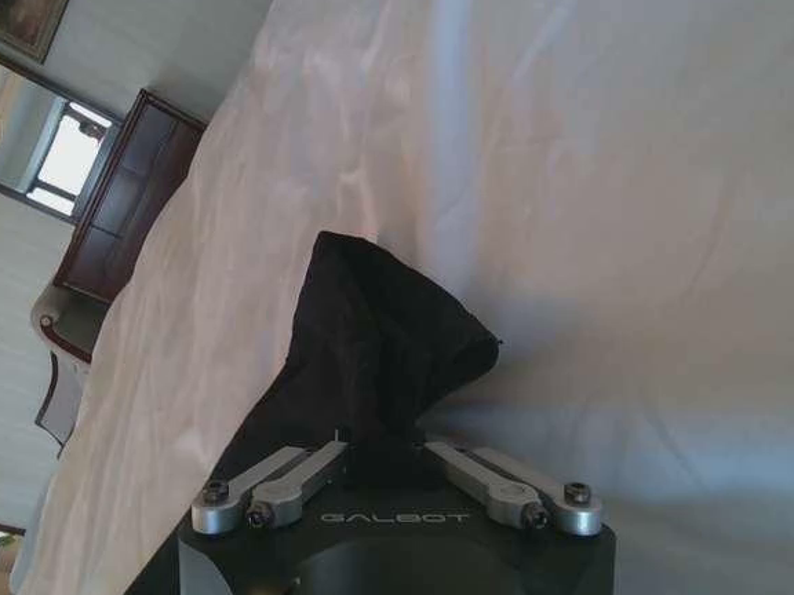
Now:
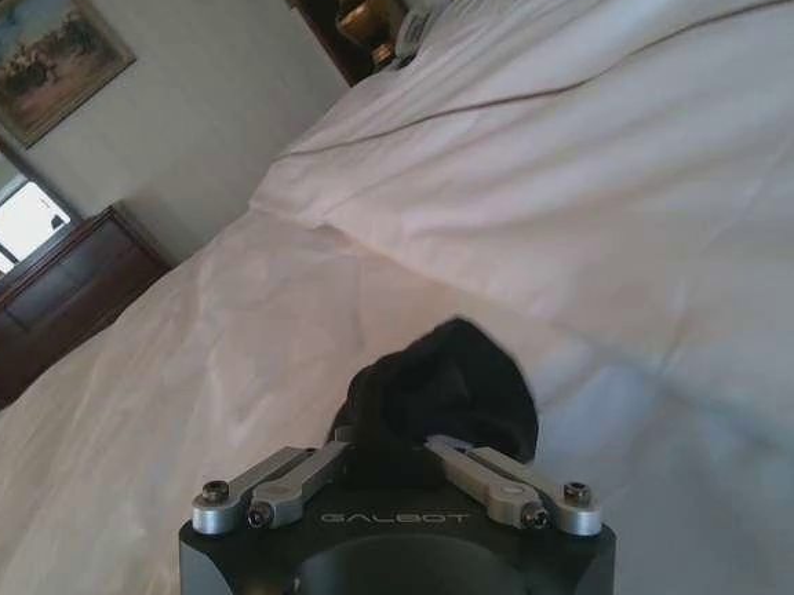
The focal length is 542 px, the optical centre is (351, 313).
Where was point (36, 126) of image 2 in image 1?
[40, 35]
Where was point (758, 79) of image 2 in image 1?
out of view
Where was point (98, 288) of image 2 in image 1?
[163, 176]
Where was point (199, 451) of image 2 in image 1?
[330, 108]
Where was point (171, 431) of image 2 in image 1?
[293, 126]
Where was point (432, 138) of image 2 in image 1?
out of view
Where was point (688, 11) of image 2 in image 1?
out of view
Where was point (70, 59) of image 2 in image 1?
out of view
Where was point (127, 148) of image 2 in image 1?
[132, 26]
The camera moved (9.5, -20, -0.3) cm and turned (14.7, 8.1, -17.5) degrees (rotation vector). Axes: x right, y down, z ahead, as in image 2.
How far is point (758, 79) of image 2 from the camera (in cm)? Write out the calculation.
Same point in image 1: out of view, so can't triangulate
Depth by eye: about 23.9 cm
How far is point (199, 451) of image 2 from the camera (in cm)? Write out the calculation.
Same point in image 1: (330, 108)
Lens distortion: small
Corrected for the turn = (330, 108) rotated by (-14.7, -8.1, 17.5) degrees = (296, 245)
Shift in y = 245 - 451 = -206 px
Pixels from centre = 245 - 313 = -68 px
Depth = (focal length * move down - pixels from centre * move ahead) / shift = (542 * (-20) - (-68) * (-0.3)) / (-206) = (-10840 - 20.4) / (-206) = -10860.4 / (-206) = 52.7 cm
